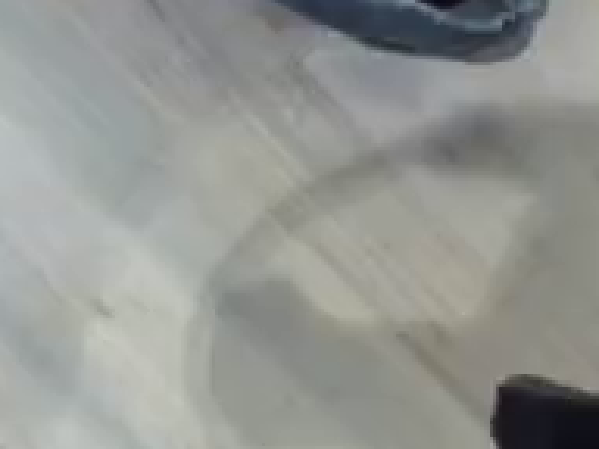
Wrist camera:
The surface at (48, 338) appears at a camera distance of 17 in.
Measured from the camera, the surface at (425, 254) is 17 in away.
The z-distance from the camera to the surface at (285, 179) is 17 in.
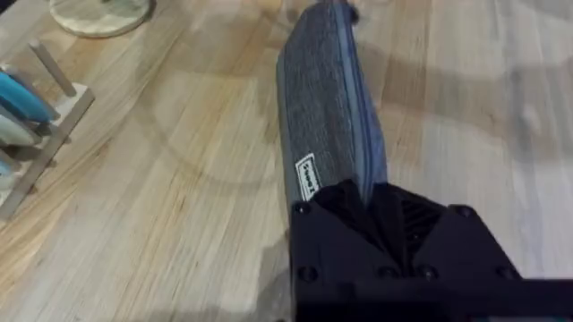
The surface at (388, 73) appears at a camera distance of 14 in.
Measured from the camera, the surface at (542, 248) is 11 in away.
The z-distance from the camera to the surface at (273, 21) is 15 in.
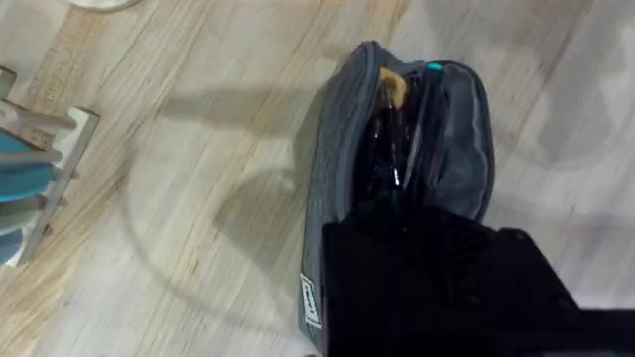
The surface at (479, 103) appears at a camera distance of 9 in.
Measured from the camera, the surface at (237, 36) is 11 in away.
The z-distance from the camera to the surface at (593, 29) is 12 in.
